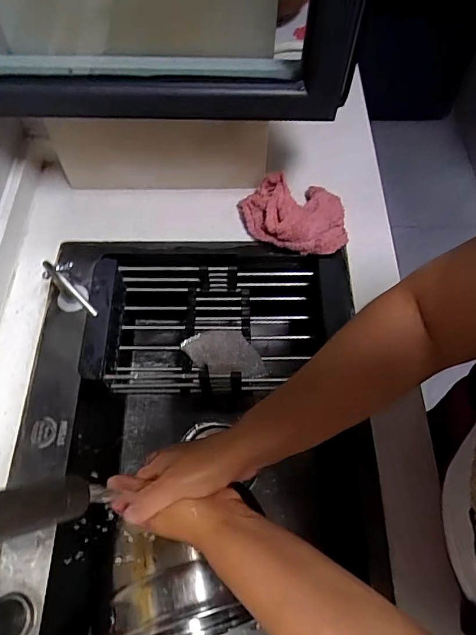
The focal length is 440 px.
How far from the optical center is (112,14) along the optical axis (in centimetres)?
82.5

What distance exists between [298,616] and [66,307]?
486 mm

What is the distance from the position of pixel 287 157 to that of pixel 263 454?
0.591 meters

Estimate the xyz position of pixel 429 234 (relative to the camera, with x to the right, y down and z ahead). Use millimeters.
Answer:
(662, -287, 1529)

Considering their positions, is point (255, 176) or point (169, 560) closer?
point (169, 560)

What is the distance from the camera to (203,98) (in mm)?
511

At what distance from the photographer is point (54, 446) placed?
54.5cm

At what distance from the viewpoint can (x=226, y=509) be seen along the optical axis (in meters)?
0.372

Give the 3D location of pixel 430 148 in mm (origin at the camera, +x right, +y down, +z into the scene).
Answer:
(655, -576, 1510)

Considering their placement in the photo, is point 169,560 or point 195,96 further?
point 195,96

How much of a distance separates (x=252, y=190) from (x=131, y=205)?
0.641 feet

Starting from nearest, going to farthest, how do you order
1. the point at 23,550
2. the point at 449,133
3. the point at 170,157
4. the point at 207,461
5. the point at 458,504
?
the point at 207,461
the point at 458,504
the point at 23,550
the point at 170,157
the point at 449,133

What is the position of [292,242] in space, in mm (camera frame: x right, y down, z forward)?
(80, -111, 654)

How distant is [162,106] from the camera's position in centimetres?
52.1

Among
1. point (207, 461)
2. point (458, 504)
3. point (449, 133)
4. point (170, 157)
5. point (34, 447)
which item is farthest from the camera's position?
point (449, 133)

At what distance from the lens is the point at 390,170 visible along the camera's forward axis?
4.844 feet

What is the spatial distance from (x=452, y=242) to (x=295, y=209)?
113.3 cm

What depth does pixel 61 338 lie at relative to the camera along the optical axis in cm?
62.0

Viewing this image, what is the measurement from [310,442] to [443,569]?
22.6cm

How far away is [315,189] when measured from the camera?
68.2 centimetres

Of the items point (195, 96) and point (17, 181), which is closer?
point (195, 96)

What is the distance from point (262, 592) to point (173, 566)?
180 mm

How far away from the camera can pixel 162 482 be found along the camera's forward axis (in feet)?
1.195
